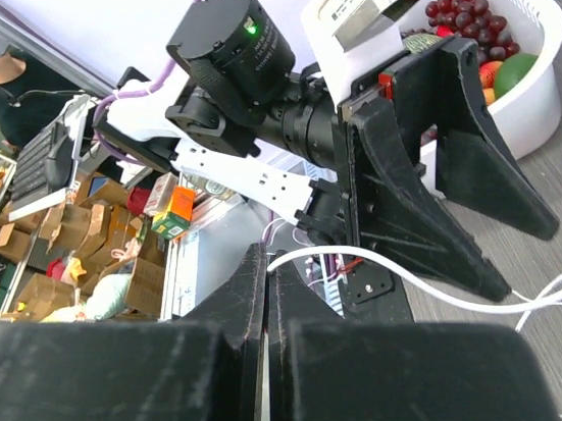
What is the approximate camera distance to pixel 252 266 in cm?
11.7

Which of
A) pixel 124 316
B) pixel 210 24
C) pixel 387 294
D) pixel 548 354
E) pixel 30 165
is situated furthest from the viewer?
pixel 124 316

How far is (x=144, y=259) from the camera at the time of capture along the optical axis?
249.9 centimetres

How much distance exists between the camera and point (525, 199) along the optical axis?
0.738 feet

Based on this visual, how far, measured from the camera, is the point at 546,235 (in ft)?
0.747

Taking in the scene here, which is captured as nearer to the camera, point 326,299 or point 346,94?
point 346,94

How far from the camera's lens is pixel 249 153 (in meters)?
0.326

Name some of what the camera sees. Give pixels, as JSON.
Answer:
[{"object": "strand", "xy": [427, 286]}]

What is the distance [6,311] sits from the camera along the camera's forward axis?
9.729 ft

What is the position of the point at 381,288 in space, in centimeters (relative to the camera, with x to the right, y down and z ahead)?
(14.4, 11.2, 57.5)

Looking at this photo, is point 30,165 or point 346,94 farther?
point 30,165

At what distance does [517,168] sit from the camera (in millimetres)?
225

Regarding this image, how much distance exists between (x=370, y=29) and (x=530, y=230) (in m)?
0.152

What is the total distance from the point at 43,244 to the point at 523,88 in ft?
12.151

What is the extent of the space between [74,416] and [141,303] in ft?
7.980

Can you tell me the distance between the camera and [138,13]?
2.119 ft

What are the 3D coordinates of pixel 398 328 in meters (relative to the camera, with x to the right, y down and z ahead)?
(0.010, 0.010, 0.035)

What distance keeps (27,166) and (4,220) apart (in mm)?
3095
